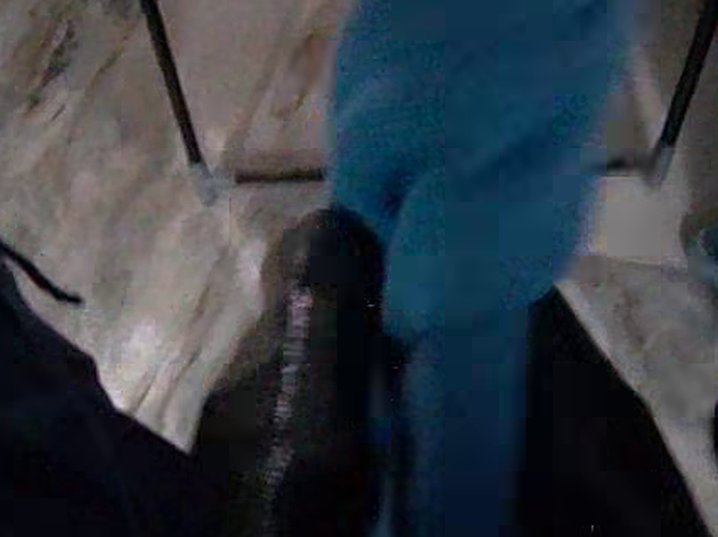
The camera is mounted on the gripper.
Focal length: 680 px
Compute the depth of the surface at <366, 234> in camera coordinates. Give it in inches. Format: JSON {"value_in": 2.9}
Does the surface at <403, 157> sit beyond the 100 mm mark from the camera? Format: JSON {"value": false}
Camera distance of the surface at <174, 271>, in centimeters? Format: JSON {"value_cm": 81.6}
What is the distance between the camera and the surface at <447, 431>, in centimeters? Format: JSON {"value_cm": 6.2}
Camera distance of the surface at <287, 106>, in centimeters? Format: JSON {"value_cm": 87.5}
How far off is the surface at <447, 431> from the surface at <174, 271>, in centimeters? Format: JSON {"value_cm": 78.8}
